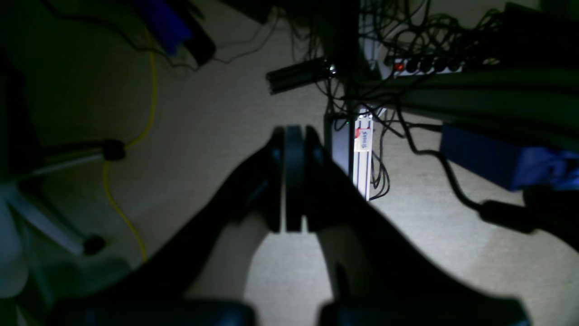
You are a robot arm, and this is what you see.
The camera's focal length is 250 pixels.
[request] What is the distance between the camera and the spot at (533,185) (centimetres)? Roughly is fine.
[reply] About 20 centimetres.
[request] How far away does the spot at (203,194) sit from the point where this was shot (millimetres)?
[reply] About 960 millimetres.
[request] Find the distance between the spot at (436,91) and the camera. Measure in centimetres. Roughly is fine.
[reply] About 33 centimetres.
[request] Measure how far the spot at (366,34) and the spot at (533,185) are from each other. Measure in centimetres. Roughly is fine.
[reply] About 67 centimetres.
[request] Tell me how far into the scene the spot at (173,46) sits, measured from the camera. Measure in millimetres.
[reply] About 141 millimetres.
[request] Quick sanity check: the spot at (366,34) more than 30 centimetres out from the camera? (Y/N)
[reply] Y.
